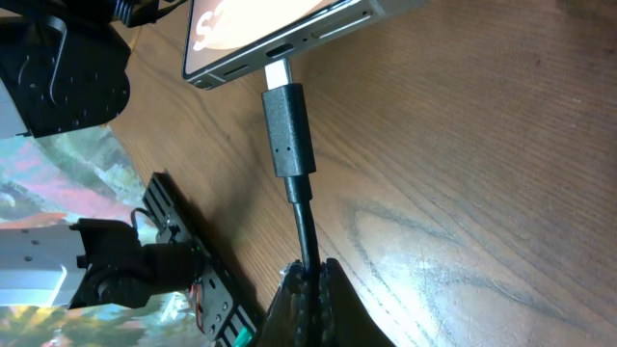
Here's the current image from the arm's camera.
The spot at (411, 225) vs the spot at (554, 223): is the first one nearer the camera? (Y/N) N
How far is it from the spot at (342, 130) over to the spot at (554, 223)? About 19.8 cm apart.
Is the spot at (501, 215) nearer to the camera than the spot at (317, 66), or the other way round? The spot at (501, 215) is closer.
